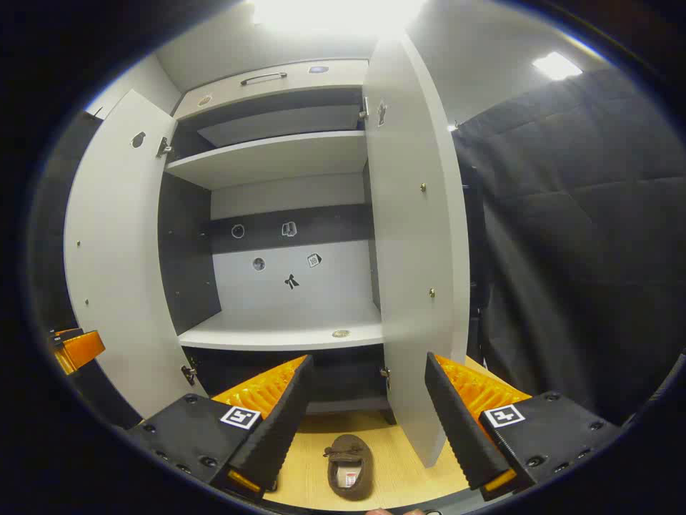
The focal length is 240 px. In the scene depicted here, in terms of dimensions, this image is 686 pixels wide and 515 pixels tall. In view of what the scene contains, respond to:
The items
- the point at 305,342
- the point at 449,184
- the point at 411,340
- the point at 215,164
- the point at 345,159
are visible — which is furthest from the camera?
the point at 345,159

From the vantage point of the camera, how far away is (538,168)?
55.3cm

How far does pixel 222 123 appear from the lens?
19.76 inches

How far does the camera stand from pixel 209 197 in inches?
25.48

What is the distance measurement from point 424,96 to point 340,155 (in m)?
0.44

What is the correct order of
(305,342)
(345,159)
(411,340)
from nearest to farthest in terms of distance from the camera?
(411,340)
(305,342)
(345,159)

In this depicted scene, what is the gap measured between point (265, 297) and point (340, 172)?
491 millimetres

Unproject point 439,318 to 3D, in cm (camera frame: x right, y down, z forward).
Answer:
(7.0, 5.1, 15.1)

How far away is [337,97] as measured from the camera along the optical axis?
1.532 feet

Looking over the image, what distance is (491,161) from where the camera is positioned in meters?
0.80

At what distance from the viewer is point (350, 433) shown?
396 millimetres

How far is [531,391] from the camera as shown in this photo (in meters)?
0.50

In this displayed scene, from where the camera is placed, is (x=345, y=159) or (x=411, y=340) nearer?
(x=411, y=340)

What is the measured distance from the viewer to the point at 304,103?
484mm

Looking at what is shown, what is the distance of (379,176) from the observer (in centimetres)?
30.9

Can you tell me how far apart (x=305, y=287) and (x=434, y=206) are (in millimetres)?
575

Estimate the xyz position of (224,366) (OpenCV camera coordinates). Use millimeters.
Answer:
(-349, 341, 514)

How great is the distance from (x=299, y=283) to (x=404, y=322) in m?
0.47

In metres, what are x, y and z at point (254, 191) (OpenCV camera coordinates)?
(-0.287, -0.236, 0.661)

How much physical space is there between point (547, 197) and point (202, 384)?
1.22 meters

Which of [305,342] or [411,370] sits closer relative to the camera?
[411,370]

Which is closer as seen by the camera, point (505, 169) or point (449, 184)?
point (449, 184)

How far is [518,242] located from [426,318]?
0.81 metres
